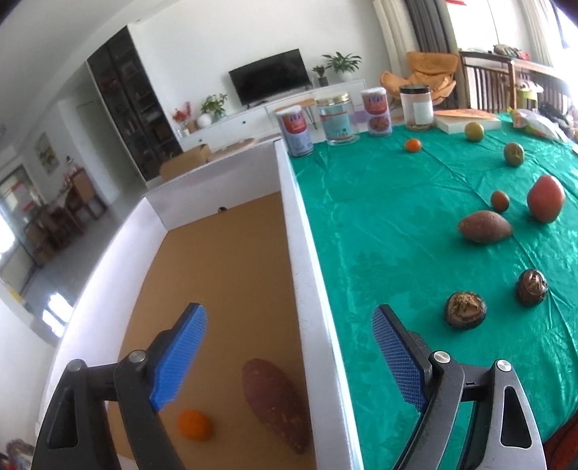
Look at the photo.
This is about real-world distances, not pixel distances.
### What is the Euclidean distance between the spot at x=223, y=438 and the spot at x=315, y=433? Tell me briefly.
Best guess: 13.0 centimeters.

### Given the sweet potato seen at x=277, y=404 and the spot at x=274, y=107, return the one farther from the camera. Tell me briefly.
the spot at x=274, y=107

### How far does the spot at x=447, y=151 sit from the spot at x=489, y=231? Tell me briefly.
Roughly 28.2 centimeters in a straight line.

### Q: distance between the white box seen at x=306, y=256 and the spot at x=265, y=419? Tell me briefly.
Estimated: 12.7 centimeters.

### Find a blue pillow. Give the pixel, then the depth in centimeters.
I can't spot any blue pillow.

